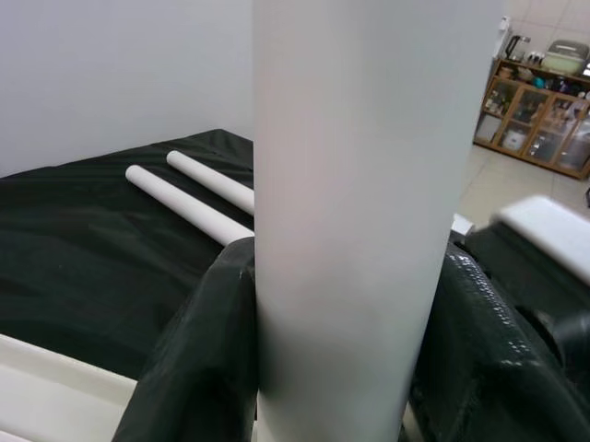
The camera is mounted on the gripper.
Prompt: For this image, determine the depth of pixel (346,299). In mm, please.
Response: It's roughly 59mm from the lens.

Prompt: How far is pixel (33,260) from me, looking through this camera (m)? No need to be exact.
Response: Estimated at 0.40m.

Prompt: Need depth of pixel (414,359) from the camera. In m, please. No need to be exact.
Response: 0.07m from the camera.

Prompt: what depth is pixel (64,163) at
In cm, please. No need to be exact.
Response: 62cm, roughly.

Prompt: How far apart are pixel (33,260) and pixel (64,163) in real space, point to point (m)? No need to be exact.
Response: I get 0.28m.

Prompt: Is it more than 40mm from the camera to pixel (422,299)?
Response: yes

